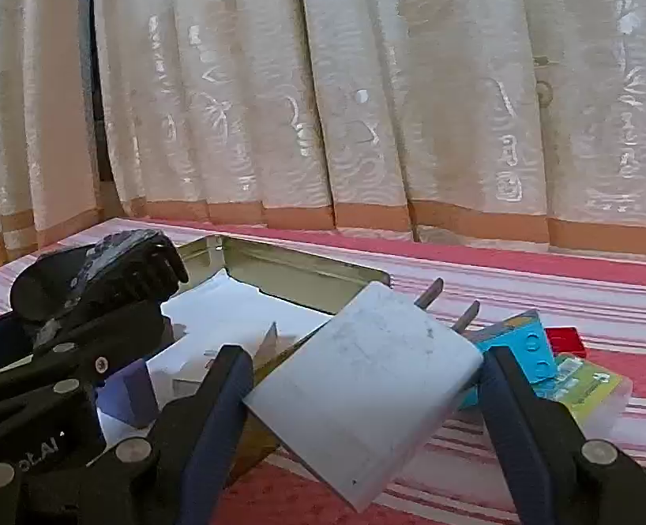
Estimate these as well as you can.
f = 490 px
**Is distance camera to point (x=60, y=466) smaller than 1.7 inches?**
no

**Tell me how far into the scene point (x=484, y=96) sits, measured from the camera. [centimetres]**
I'd say 42.9 centimetres.

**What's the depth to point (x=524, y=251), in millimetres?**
Close to 473 millimetres.

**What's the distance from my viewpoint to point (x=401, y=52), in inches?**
I'd estimate 18.8 inches.

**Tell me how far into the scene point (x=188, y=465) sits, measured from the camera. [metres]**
Roughly 0.076 metres from the viewpoint.

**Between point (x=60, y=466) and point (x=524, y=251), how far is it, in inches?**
About 18.5 inches apart.

